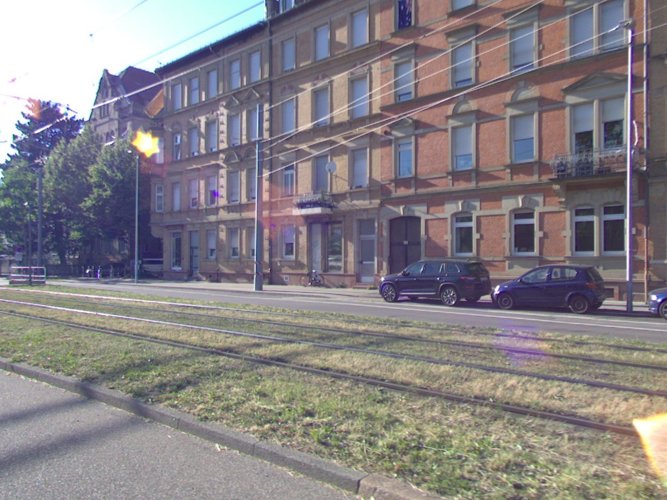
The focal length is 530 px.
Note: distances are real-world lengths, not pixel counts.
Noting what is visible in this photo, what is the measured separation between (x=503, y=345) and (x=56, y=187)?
51.9 metres

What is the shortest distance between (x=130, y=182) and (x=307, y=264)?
828 inches

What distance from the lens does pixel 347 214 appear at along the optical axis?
94.3ft

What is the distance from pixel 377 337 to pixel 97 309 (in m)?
10.2

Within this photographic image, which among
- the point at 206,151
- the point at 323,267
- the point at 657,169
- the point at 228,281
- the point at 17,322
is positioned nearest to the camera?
the point at 17,322

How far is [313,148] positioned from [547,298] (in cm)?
1694

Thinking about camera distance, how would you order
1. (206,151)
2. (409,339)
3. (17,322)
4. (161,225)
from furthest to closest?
(161,225)
(206,151)
(17,322)
(409,339)

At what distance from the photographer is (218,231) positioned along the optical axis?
36189 millimetres

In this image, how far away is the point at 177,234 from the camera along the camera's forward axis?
3986 centimetres

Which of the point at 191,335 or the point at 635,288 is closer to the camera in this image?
the point at 191,335

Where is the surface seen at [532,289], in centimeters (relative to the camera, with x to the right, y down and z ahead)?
(654, 126, 1761)

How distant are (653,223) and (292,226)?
18.6m

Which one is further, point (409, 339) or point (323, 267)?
point (323, 267)

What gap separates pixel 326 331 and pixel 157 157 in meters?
36.7

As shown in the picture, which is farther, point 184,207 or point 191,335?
point 184,207

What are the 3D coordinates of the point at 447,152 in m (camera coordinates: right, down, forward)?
(5.27, -4.39, 24.76)

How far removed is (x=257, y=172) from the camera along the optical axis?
28.4 metres

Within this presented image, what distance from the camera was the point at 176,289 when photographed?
32.2 m

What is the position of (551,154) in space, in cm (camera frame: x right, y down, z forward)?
(882, -376, 2164)

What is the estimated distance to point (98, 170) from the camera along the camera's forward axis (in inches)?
1776

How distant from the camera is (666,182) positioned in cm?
1881

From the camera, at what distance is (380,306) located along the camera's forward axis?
68.5ft

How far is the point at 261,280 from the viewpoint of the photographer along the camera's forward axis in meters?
28.5
